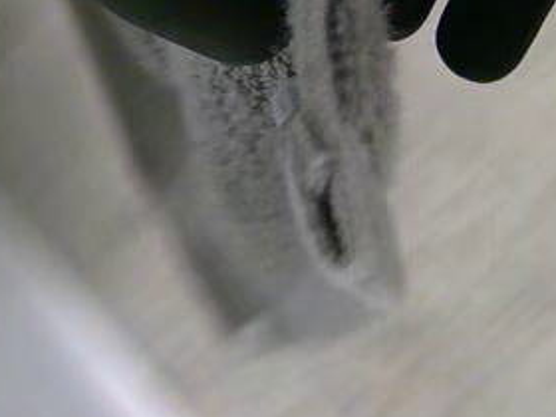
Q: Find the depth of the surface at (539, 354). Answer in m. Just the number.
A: 0.530
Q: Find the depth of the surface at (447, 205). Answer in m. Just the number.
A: 0.524
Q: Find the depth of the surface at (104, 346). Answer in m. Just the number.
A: 0.598
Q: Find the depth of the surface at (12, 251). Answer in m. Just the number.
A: 0.599
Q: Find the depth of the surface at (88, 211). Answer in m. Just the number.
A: 0.595
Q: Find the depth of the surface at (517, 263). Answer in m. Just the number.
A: 0.522
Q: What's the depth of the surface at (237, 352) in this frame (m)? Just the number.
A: 0.583
